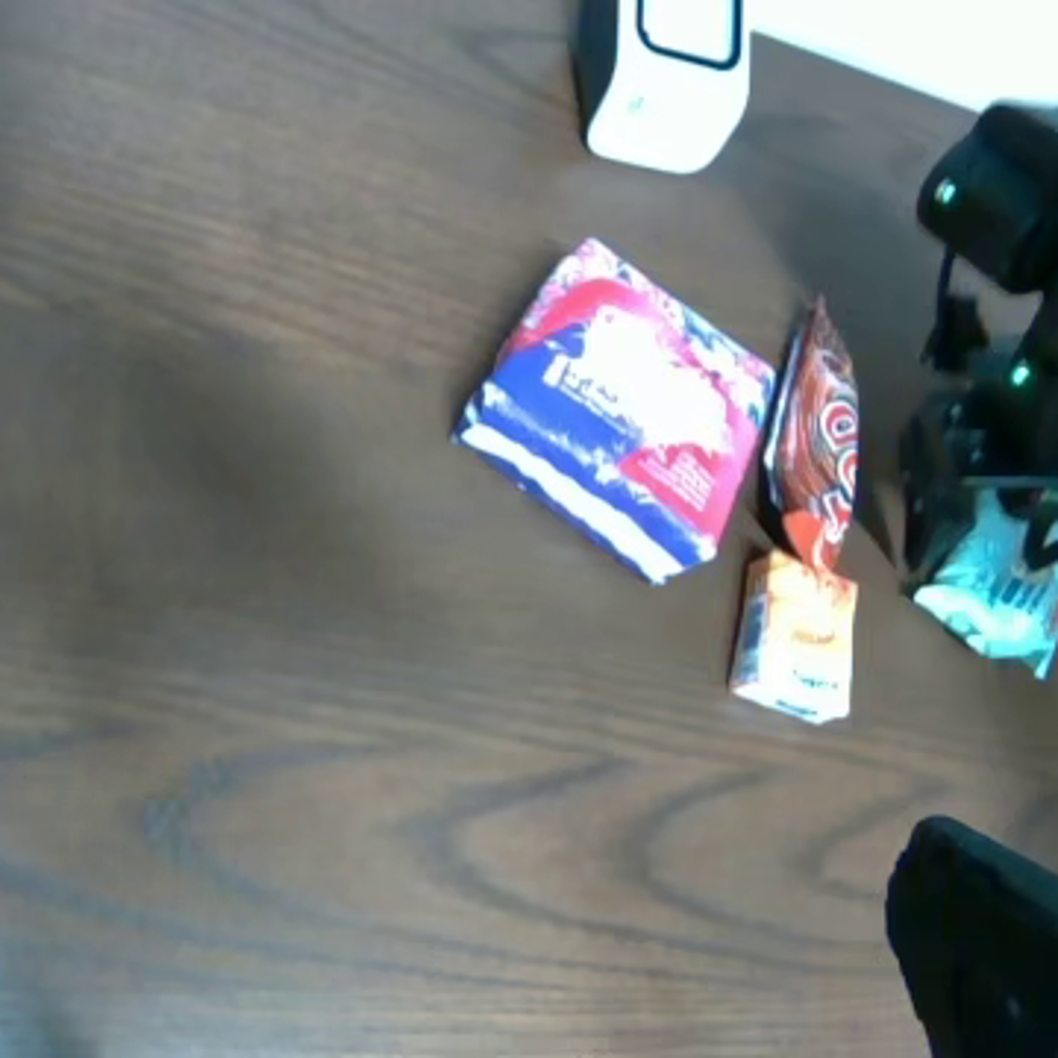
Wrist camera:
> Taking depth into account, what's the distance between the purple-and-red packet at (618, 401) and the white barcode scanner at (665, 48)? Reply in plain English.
It's about 21.5 cm.
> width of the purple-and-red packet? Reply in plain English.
Best guess: 13.7 cm.
